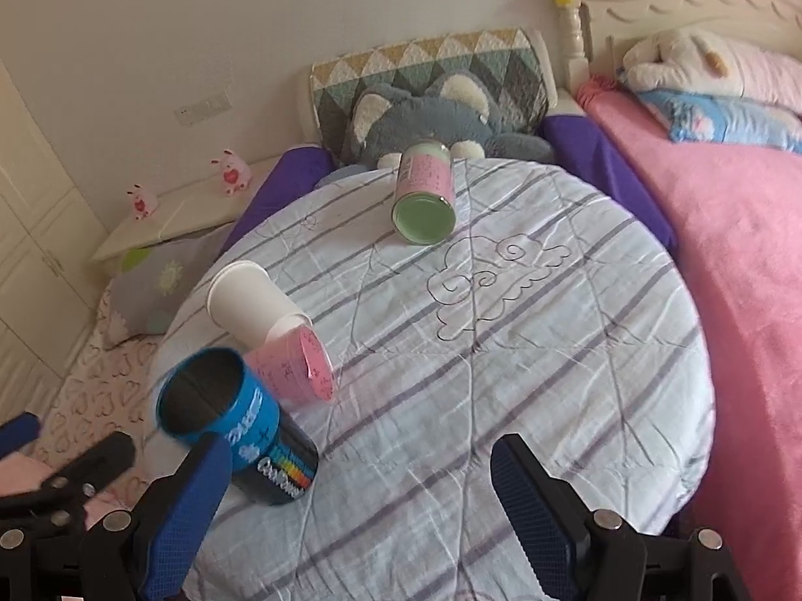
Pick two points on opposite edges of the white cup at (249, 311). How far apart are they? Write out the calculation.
Real span: about 5.9 cm
Edges: (228, 331), (277, 287)
Span in the image = sqrt((277 - 228)^2 + (331 - 287)^2) = 66 px
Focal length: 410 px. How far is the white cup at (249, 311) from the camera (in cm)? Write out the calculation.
Distance = focal length * real span / span in the image = 410 * 5.9 / 66 = 36.7 cm
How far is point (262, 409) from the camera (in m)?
0.23
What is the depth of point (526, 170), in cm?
46.6
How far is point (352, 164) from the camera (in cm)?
107.3
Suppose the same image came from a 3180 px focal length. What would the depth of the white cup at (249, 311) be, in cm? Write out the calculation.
Distance = focal length * real span / span in the image = 3180 * 5.9 / 66 = 284.3 cm
